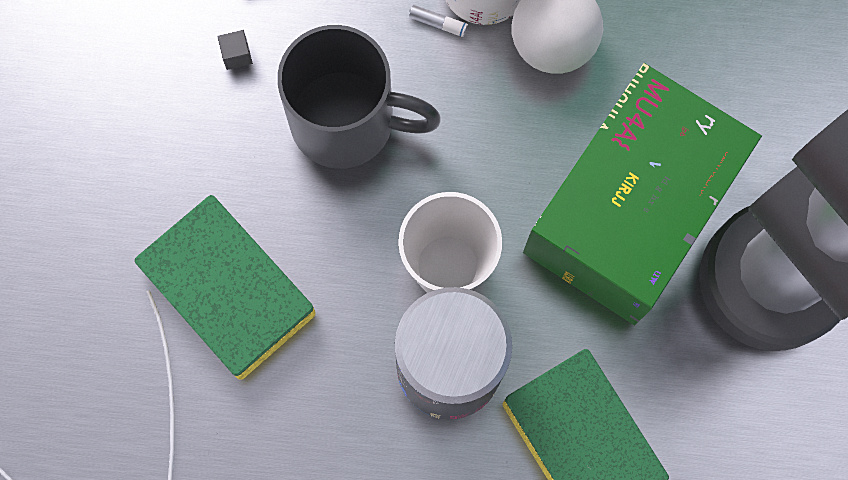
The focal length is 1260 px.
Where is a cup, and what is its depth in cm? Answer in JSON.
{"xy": [450, 241], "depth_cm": 91.4}
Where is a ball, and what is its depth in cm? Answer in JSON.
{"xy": [557, 33], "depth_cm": 89.0}
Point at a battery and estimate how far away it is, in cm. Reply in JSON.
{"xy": [438, 20], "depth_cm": 94.7}
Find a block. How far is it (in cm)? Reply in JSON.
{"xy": [234, 49], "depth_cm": 93.0}
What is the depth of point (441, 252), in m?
0.912
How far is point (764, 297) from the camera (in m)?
0.856
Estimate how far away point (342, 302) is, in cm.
90.7
